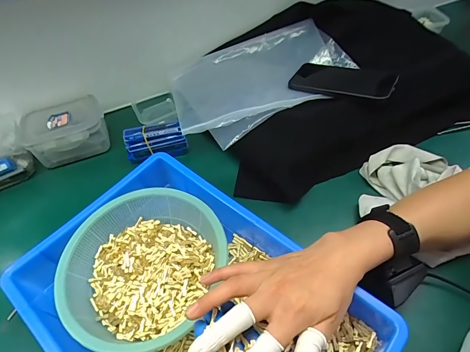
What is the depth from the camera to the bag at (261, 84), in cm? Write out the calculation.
Opposite edges: (180, 124), (338, 45)
True size across the view ≈ 31.2 cm
Apparent size = √((338 − 180)² + (124 − 45)²) = 177 px
Focal length ≈ 310 px
Depth = focal length × true size ÷ apparent size = 310 × 31.2 ÷ 177 = 54.6 cm
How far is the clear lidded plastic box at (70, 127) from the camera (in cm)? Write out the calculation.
Opposite edges: (22, 143), (105, 119)
True size across the view ≈ 14.7 cm
Apparent size = √((105 − 22)² + (143 − 119)²) = 86 px
Depth = focal length × true size ÷ apparent size = 310 × 14.7 ÷ 86 = 53.0 cm
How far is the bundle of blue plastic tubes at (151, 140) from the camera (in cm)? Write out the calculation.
Opposite edges: (125, 147), (185, 136)
True size across the view ≈ 9.9 cm
Apparent size = √((185 − 125)² + (147 − 136)²) = 61 px
Depth = focal length × true size ÷ apparent size = 310 × 9.9 ÷ 61 = 50.3 cm
